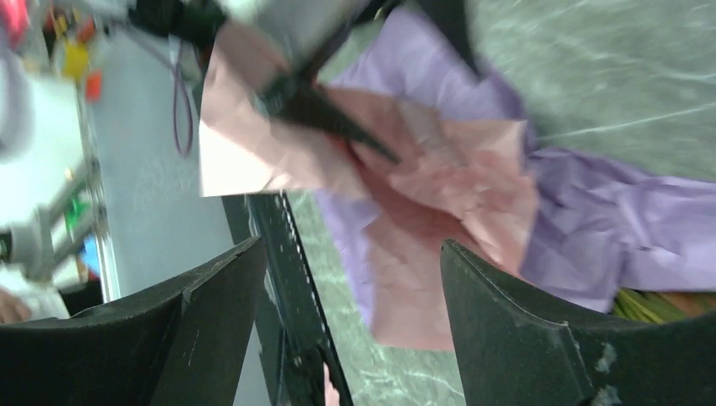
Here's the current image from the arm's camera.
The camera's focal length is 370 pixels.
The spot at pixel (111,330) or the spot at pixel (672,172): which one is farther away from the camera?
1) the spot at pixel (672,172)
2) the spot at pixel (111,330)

1) the spot at pixel (672,172)

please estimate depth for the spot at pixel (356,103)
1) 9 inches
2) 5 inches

1) 9 inches

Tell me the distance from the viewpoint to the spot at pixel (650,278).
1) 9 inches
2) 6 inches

1) 9 inches

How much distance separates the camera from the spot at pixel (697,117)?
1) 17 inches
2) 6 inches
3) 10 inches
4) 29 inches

3) 10 inches

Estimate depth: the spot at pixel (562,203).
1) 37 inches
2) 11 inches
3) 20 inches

2) 11 inches

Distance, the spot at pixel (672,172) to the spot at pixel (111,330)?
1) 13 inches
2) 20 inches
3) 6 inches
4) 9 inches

1) 13 inches

